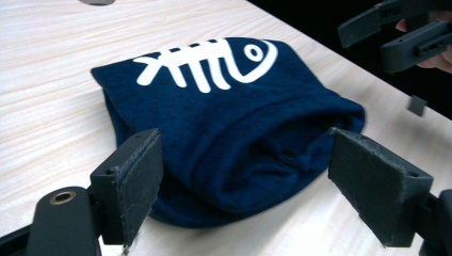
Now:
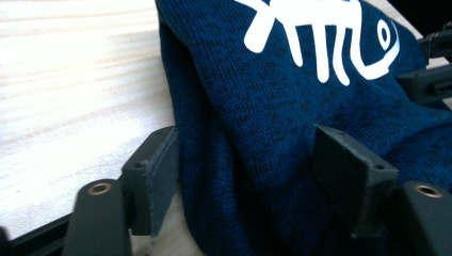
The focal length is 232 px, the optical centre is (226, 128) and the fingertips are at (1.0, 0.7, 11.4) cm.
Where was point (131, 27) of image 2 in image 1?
[86, 90]
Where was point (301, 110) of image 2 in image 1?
[182, 108]
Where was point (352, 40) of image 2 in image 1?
[226, 63]
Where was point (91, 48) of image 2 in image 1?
[60, 109]
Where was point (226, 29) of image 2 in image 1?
[127, 77]
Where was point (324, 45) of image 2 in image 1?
[201, 72]
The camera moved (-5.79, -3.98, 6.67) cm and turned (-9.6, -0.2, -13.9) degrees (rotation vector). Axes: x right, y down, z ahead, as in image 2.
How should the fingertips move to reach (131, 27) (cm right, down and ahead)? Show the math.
Same point in image 1: (86, 90)
Lens distortion: small
Without the rotation = (86, 90) rotated by (9.6, 0.2, 13.9) degrees = (98, 14)
Disparity in x = 98 - 131 = -33 px
Pixels from centre = 98 - 226 = -128 px
Depth = (focal length * move right - pixels from centre * move ahead) / disparity = (232 * (-5.79) - (-128) * 6.67) / (-33) = (-1343.28 - (-853.76)) / (-33) = -489.52 / (-33) = 14.8 cm
Right of the camera = (x - centre x) * depth / focal length = (131 - 226) * 14.8 / 232 = -6.1 cm
Down from the camera = (y - centre y) * depth / focal length = (27 - 128) * 14.8 / 232 = -6.4 cm
From the fingertips = (right, down, depth) - fingertips = (-6.1, -6.4, 14.8) - (1.0, 0.7, 11.4) = (-7.1, -7.1, 3.4) cm
Would the fingertips close on that exact spot? no
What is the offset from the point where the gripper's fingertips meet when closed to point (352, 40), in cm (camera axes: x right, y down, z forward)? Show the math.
Same point in image 1: (226, 63)
Lens distortion: small
Without the rotation = (226, 63) rotated by (9.6, 0.2, 13.9) degrees = (248, 21)
Disparity in x = 248 - 352 = -104 px
Pixels from centre = 248 - 226 = 22 px
Depth = (focal length * move right - pixels from centre * move ahead) / disparity = (232 * (-5.79) - 22 * 6.67) / (-104) = (-1343.28 - 146.74) / (-104) = -1490.02 / (-104) = 14.3 cm
Right of the camera: about 7.9 cm
Down from the camera: about -5.5 cm
From the fingertips = (right, down, depth) - fingertips = (7.9, -5.5, 14.3) - (1.0, 0.7, 11.4) = (6.9, -6.2, 2.9) cm
Would the fingertips close on that exact spot? no
